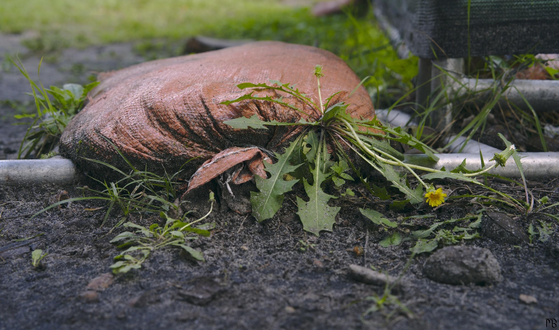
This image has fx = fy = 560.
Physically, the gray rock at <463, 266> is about 82 millimetres in length.
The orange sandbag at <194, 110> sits 739 millimetres from the camera.
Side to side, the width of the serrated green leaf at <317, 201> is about 55 millimetres.
